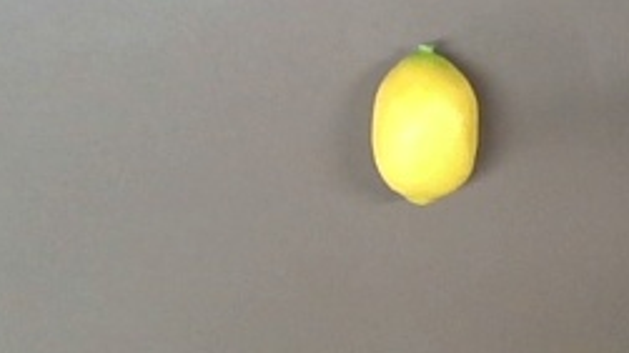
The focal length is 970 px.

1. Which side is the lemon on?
Right.
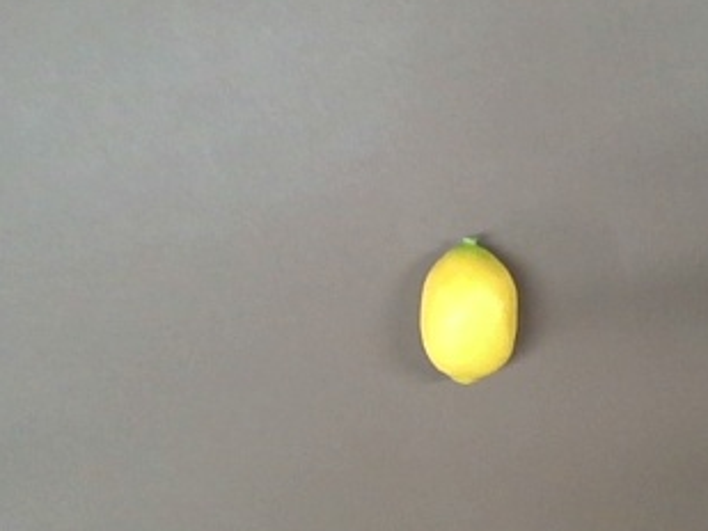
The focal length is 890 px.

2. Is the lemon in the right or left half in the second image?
Right.
